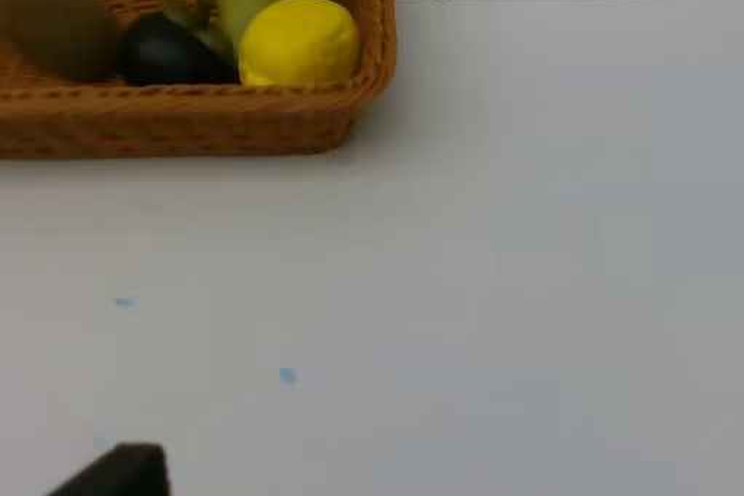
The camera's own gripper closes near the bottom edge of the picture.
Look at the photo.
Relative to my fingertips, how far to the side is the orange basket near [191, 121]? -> Left by 158 mm.
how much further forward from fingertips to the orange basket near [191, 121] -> 391 mm.
